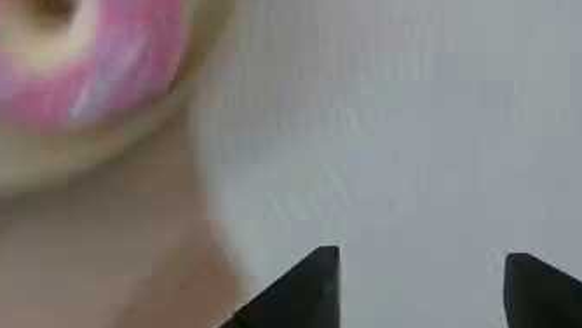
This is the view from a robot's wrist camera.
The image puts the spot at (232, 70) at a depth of 23.1cm.
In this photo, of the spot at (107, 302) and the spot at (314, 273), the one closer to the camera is the spot at (314, 273).
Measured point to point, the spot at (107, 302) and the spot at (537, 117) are 19.3cm apart.
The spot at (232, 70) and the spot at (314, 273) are 15.1cm apart.
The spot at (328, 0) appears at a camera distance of 24.0cm.
